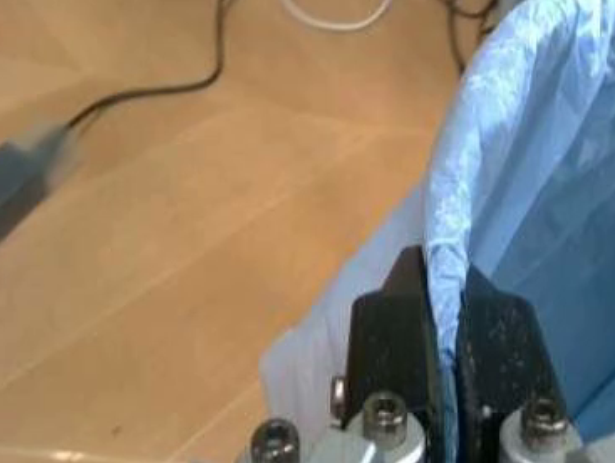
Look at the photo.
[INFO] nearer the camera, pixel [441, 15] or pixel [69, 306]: Pixel [69, 306]
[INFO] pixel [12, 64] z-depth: 746 mm
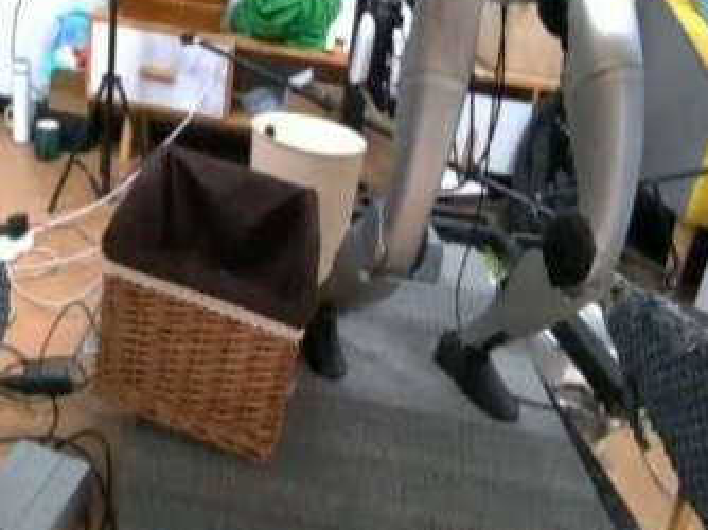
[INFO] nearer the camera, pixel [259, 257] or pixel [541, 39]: Pixel [259, 257]
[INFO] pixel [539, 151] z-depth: 2440 mm
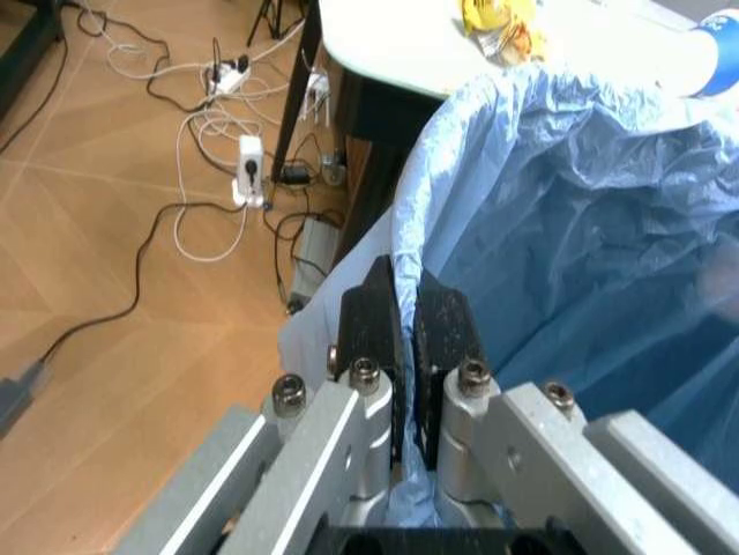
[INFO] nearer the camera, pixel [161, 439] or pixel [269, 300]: Pixel [161, 439]
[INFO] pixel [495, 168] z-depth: 159 mm
